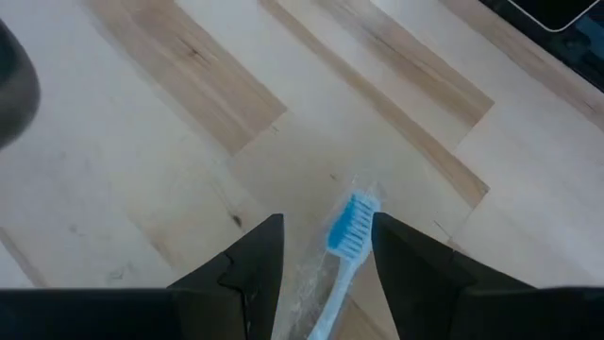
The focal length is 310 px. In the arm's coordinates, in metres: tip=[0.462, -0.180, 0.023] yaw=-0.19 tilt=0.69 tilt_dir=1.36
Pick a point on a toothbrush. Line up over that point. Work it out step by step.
Toothbrush: at (349, 239)
Where the gripper would land: (325, 237)
Gap right in the image ≈ 0.010 m
Gap up in the image ≈ -0.001 m
Image right, in the arm's axes = (cos(yaw), sin(yaw)) = (cos(-0.19), sin(-0.19)) = (0.982, -0.189)
Image up, in the arm's axes = (-sin(yaw), cos(yaw)) = (0.189, 0.982)
Move = gap right · image right + gap up · image up = 0.010 · (0.982, -0.189) + (-0.001) · (0.189, 0.982) = (0.010, -0.003) m
Goal = tip + move = (0.462, -0.180) + (0.010, -0.003) = (0.472, -0.183) m
Distance to move = √(0.010² + (-0.003)²) = 0.010 m
Already lined up (within 0.02 m)? 0.010 < 0.02, so yes
